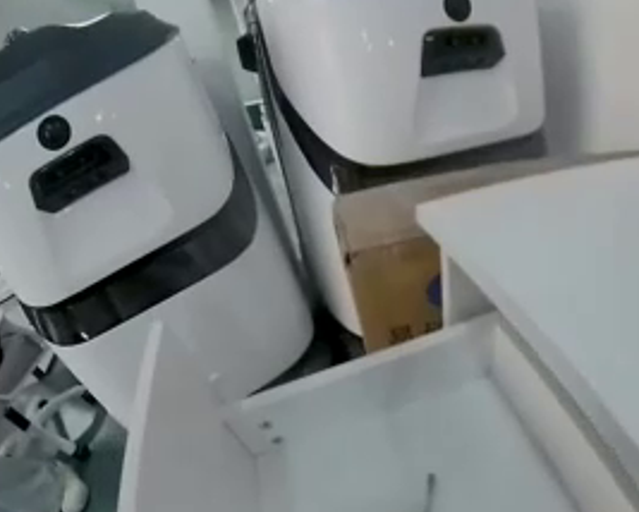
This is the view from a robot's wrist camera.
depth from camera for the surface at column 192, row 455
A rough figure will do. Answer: ~24 cm
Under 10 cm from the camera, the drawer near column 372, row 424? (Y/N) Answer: N
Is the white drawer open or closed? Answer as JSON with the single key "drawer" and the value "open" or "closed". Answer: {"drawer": "open"}
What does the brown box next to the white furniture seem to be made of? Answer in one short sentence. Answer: It seems to be made of cardboard.
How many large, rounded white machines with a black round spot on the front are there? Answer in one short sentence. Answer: There are two of them.
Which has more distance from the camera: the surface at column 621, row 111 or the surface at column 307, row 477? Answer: The surface at column 621, row 111
